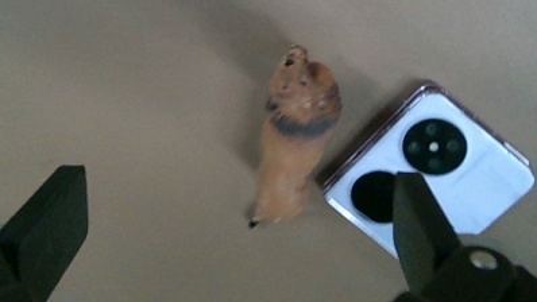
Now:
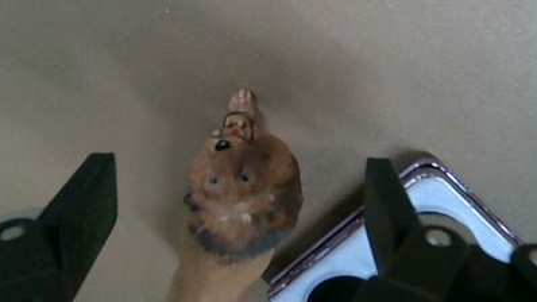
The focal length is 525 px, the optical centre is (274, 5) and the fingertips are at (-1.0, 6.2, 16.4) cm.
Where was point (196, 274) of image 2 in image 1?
[274, 159]
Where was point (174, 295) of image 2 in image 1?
[259, 184]
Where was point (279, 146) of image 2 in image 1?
[323, 69]
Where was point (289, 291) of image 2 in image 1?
[338, 186]
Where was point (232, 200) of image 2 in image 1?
[297, 96]
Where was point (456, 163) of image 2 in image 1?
[451, 85]
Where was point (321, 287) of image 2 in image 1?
[362, 180]
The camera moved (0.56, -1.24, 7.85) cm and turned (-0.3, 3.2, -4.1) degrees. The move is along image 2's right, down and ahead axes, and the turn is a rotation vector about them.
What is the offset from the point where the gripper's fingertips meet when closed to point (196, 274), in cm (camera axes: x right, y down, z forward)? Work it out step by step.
Match in image 1: (274, 159)
Lens distortion: small
Without the rotation = (274, 159) rotated by (0.3, -3.2, 4.1) degrees = (234, 155)
Shift in y = 155 - 274 = -119 px
Pixels from centre = 155 - 5 = 150 px
Depth = (focal length × move down - pixels from centre × move ahead) / shift = (525 × (-1.24) - 150 × 7.85) / (-119) = (-651 - 1177.5) / (-119) = -1828.5 / (-119) = 15.4 cm
Right of the camera = (x - centre x) × depth / focal length = (196 - 274) × 15.4 / 525 = -2.3 cm
Down from the camera = (y - centre y) × depth / focal length = (274 - 5) × 15.4 / 525 = 7.9 cm
From the fingertips = (right, down, depth) - fingertips = (-2.3, 7.9, 15.4) - (-1.0, 6.2, 16.4) = (-1.3, 1.7, -1.0) cm
Between the fingers? maybe
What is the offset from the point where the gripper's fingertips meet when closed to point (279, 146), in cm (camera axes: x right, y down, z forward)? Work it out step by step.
Match in image 1: (323, 69)
Lens distortion: small
Without the rotation = (323, 69) rotated by (0.3, -3.2, 4.1) degrees = (289, 68)
Shift in y = 68 - 146 = -78 px
Pixels from centre = 68 - 5 = 63 px
Depth = (focal length × move down - pixels from centre × move ahead) / shift = (525 × (-1.24) - 63 × 7.85) / (-78) = (-651 - 494.55) / (-78) = -1145.55 / (-78) = 14.7 cm
Right of the camera = (x - centre x) × depth / focal length = (279 - 274) × 14.7 / 525 = 0.1 cm
Down from the camera = (y - centre y) × depth / focal length = (146 - 5) × 14.7 / 525 = 3.9 cm
From the fingertips = (right, down, depth) - fingertips = (0.1, 3.9, 14.7) - (-1.0, 6.2, 16.4) = (1.1, -2.3, -1.7) cm
Between the fingers? no
